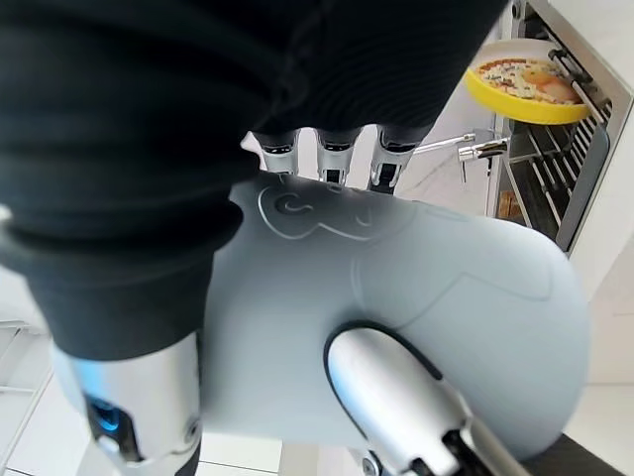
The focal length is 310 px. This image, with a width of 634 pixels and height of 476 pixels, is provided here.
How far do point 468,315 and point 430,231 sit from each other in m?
0.027

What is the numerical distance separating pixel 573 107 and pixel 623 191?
0.118 metres

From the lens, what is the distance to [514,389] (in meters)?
0.083

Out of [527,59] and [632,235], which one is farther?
[527,59]

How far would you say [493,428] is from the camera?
0.263 ft

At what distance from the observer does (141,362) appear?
6.8 cm

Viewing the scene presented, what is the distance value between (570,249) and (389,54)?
1.824 feet

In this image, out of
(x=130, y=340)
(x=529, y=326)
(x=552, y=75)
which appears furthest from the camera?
(x=552, y=75)

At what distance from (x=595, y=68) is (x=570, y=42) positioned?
0.239ft

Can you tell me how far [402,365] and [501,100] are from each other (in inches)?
17.66

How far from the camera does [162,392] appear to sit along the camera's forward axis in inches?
2.89

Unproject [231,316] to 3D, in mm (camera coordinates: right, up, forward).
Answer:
(-20, -18, 87)

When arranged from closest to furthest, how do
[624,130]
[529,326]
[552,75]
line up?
[529,326] → [624,130] → [552,75]

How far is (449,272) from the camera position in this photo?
0.094 meters

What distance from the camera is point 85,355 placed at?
0.064 metres

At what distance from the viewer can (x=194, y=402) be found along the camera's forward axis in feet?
0.269

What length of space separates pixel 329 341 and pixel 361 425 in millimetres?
22

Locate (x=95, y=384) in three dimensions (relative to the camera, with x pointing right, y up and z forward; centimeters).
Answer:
(-4.5, -2.8, 6.8)

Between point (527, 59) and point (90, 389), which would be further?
point (527, 59)

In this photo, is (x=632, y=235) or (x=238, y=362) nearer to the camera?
(x=238, y=362)

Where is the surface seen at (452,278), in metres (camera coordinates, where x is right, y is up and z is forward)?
(0.045, -0.007, 0.093)

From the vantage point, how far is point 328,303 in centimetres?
9.0

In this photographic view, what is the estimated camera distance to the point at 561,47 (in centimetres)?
41.2
